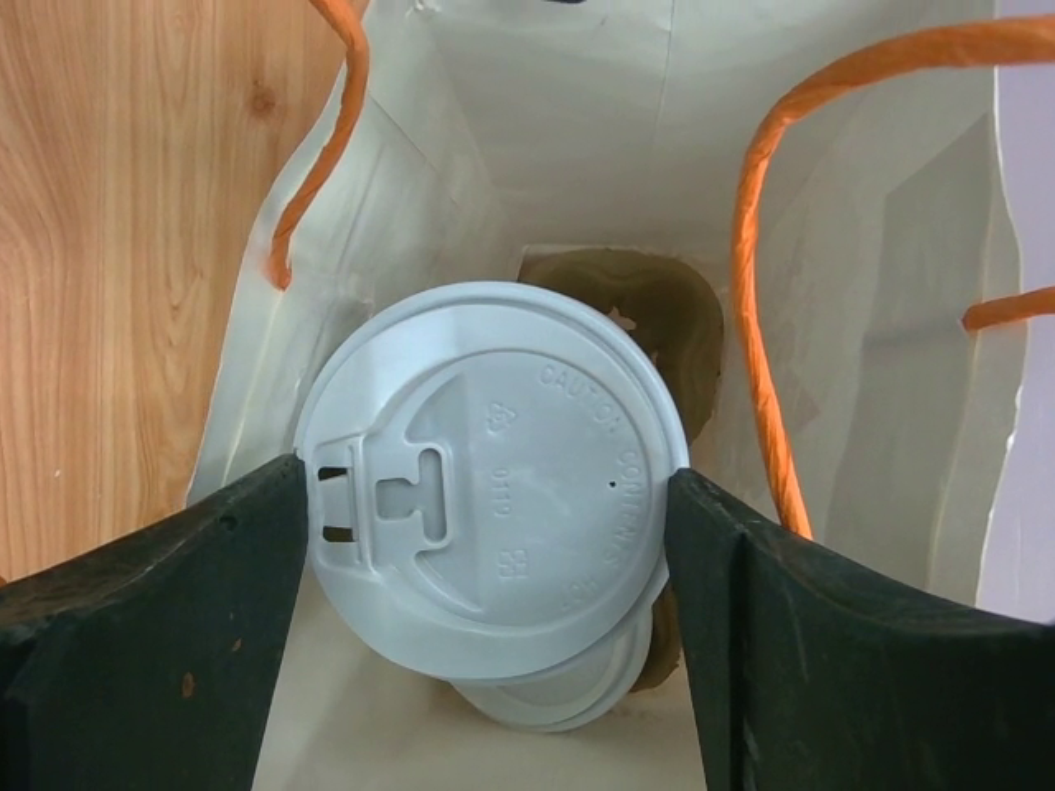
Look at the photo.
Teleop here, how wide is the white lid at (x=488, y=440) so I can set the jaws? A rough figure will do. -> 3 inches.
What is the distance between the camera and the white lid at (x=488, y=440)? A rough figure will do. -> 6 inches.
